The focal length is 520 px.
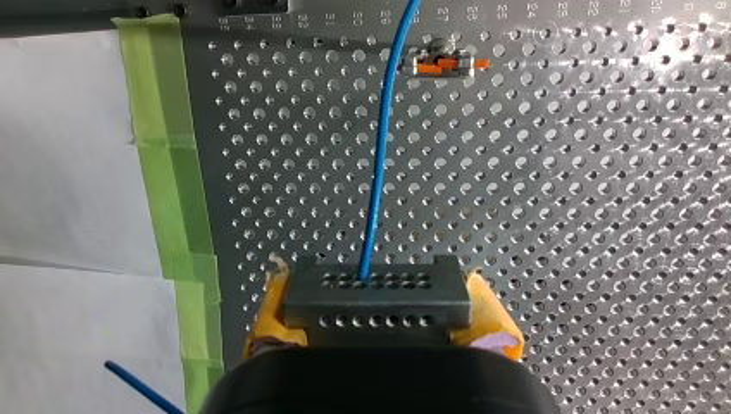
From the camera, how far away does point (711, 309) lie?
0.41m

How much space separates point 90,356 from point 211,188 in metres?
0.23

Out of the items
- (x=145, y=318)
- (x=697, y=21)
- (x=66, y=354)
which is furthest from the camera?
(x=66, y=354)

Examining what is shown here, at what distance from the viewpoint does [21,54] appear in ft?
1.35

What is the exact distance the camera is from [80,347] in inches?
20.17

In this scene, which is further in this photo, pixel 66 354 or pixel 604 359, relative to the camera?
pixel 66 354

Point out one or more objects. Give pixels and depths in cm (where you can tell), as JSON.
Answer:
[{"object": "dark grey connector", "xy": [376, 302]}, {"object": "cable", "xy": [380, 164]}, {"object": "orange lever", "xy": [443, 64], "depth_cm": 22.3}]

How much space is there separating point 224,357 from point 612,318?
1.116 ft

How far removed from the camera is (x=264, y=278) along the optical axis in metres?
0.45

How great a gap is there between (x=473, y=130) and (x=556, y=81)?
6.5 cm

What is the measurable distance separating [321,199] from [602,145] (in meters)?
0.21

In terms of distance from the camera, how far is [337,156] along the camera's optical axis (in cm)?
40.6

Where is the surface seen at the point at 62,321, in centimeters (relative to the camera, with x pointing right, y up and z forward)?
(-29.4, -9.7, 50.3)

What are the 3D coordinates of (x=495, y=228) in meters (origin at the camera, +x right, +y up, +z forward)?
(0.101, -0.006, 0.409)

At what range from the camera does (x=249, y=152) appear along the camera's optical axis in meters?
0.42

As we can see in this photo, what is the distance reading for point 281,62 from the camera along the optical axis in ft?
1.27

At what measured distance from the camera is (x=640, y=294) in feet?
1.35
